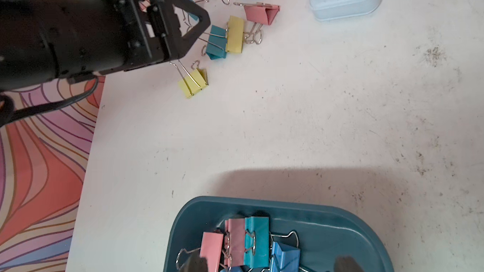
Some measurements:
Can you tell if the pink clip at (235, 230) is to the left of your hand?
Yes

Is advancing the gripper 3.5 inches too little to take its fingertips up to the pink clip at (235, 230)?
Yes

